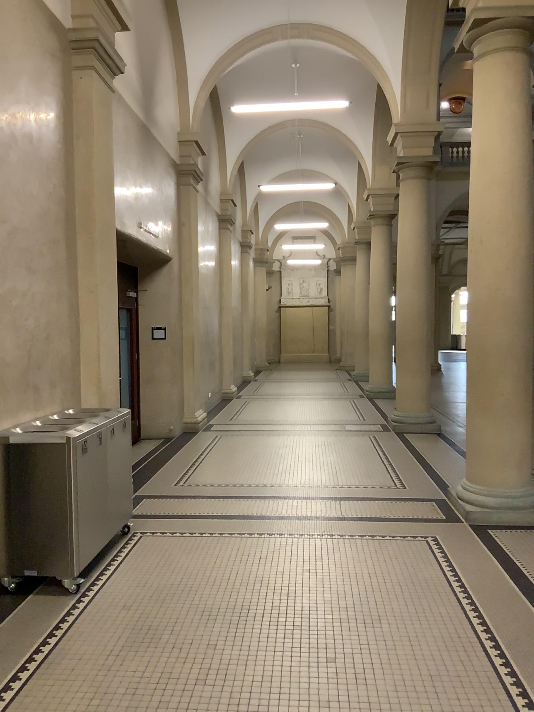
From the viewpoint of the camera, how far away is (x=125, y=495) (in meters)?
4.51

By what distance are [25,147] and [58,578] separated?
116 inches

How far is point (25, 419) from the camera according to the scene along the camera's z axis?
13.9 feet

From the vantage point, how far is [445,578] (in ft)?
12.4

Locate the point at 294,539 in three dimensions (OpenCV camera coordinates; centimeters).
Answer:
(22, 146, 452)

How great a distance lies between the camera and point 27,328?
14.1ft

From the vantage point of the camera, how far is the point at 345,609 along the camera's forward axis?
135 inches

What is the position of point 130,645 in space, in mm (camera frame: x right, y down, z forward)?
(-702, 1543, 3074)

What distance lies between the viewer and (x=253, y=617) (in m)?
3.34

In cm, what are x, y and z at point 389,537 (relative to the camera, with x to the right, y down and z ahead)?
(95, 144, 453)

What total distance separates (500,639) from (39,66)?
4812mm

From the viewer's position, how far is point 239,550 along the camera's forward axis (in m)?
4.32

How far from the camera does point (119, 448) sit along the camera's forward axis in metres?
4.39

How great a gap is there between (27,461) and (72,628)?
3.43 feet

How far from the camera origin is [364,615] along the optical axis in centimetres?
336

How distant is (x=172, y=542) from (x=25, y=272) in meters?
2.27
